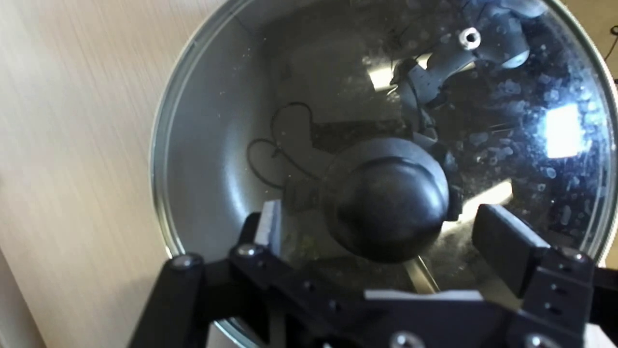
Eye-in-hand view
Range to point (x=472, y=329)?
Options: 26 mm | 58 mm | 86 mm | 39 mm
86 mm
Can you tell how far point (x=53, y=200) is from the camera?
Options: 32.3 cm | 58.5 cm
32.3 cm
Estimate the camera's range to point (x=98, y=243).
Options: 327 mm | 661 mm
327 mm
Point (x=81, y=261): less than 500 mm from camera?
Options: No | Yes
Yes
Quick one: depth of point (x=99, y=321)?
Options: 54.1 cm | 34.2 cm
34.2 cm
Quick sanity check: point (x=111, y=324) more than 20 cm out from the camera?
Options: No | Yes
Yes
